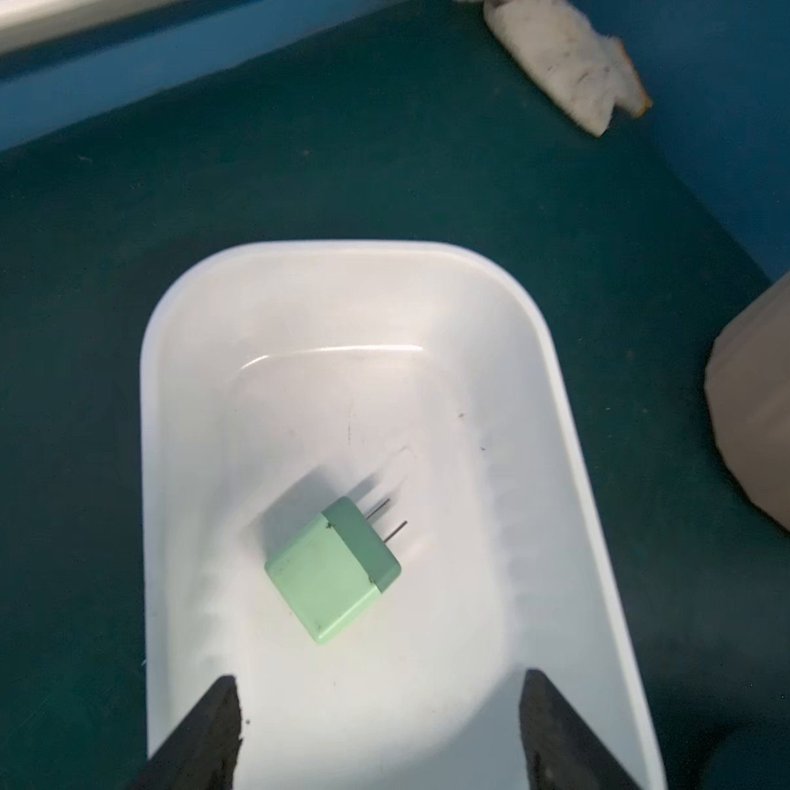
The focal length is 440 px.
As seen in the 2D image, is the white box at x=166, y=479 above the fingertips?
yes

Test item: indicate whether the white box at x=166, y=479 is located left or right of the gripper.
left

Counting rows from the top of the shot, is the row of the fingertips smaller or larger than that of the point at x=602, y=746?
smaller

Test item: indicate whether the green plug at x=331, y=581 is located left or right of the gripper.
left

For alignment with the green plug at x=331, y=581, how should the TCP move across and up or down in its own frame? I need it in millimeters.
left: 20 mm; down: 49 mm

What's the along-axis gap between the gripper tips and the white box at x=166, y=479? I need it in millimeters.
63 mm

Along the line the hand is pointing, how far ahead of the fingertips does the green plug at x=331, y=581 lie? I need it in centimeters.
7.1 cm

